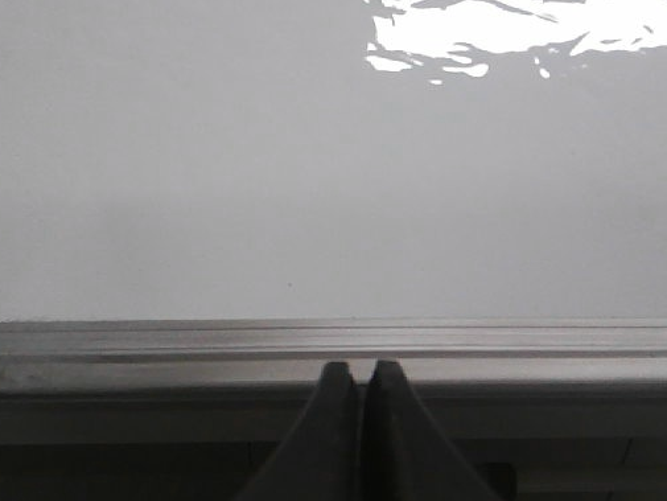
- Guess how far point <99, 161> is from the lens. Use millimeters. Roughly is fine.
- 201 mm.
- How far off is point <118, 168> from whoever took this picture in millimeters? Roughly is fine.
- 201 mm.
- Say the depth of point <538, 346>. Use millimeters. Roughly is fine.
- 186 mm.
- What's the camera depth reading for point <279, 198> in millimeters? Roughly is fine.
- 198 mm.
- Estimate the distance between the camera and point <507, 120>. Use millimeters. Roughly is fine.
- 197 mm.
- Tell me how far into the scene point <181, 250> sits, measured from the camera. Use millimeters. Roughly is fine.
- 197 mm.
